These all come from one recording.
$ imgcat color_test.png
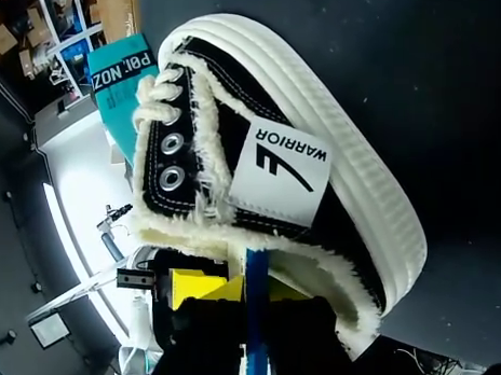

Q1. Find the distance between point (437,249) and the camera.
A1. Approximately 3.4 in.

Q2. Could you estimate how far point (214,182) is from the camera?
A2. Approximately 3.7 in.

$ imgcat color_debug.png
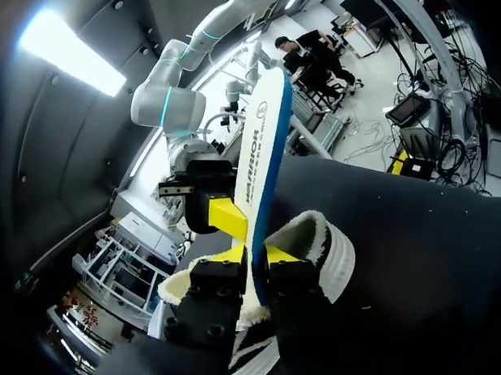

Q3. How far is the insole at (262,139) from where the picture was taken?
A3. Approximately 4.4 in.

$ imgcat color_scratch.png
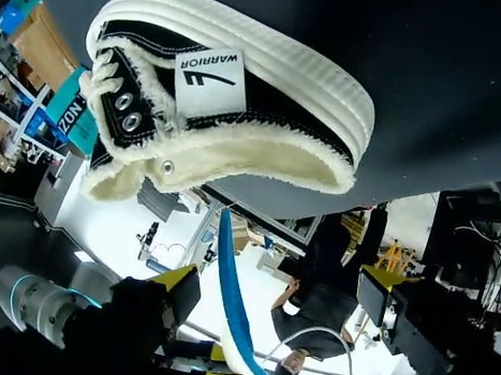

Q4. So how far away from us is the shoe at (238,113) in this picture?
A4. Approximately 4.1 in.

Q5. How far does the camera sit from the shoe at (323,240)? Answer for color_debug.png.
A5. Approximately 4.7 in.

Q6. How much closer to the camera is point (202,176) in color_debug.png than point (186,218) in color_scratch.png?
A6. 109.2 in.

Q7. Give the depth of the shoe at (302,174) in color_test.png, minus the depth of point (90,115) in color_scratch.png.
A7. -11.2 in.

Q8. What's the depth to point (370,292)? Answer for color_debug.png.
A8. Approximately 3.6 in.

